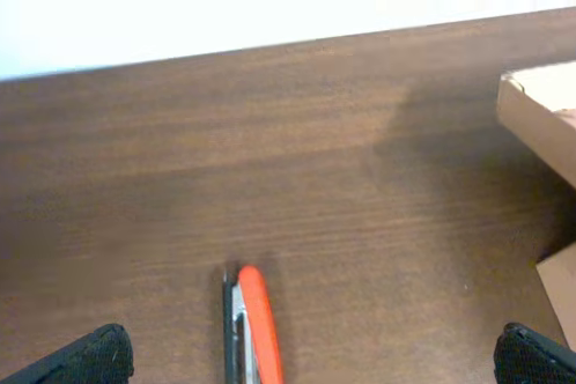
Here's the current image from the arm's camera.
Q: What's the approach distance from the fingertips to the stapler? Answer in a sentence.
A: The stapler is 5.4 inches ahead.
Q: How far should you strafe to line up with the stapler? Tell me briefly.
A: From here, 1.9 inches left.
